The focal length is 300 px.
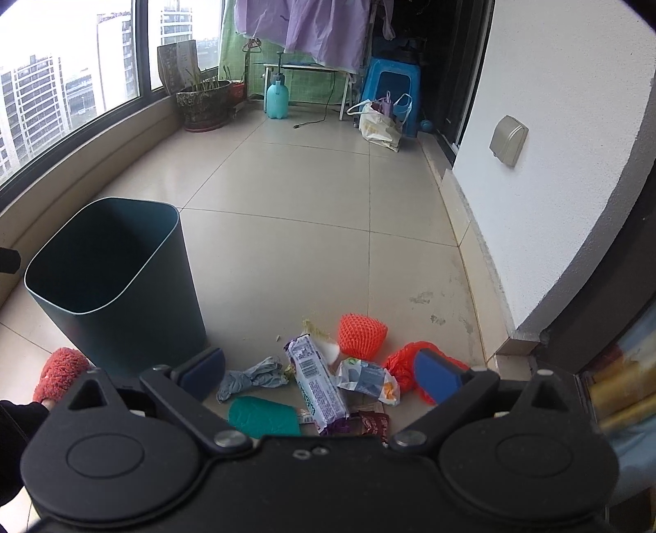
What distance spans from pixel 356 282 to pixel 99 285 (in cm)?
54.5

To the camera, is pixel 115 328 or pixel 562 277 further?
pixel 562 277

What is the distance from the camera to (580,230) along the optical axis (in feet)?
1.160

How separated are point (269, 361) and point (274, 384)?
0.137 feet

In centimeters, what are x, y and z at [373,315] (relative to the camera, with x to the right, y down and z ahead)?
(10.6, 7.9, 64.7)

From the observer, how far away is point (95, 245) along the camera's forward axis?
0.421 metres

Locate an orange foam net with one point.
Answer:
(363, 334)

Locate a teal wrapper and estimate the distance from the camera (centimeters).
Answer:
(263, 416), 45.0 centimeters

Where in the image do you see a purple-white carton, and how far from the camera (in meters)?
[316, 379], 0.470 meters

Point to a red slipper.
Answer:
[62, 371]

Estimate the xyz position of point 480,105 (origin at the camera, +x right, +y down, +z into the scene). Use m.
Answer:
(0.481, -0.526, 0.746)

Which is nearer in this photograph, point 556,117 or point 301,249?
point 556,117

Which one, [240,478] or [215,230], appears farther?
[215,230]

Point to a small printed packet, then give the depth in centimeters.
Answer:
(367, 379), 48.1 centimeters

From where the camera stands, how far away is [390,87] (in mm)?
1336

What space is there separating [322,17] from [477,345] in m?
1.520

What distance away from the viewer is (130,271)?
0.496 m

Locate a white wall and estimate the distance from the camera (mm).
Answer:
(554, 185), 426 mm

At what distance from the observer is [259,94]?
1.618 meters

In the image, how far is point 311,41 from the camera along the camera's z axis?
1.184 m

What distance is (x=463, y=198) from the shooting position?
86.1 centimetres

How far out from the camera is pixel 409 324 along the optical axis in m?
0.637

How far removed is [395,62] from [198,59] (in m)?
1.204
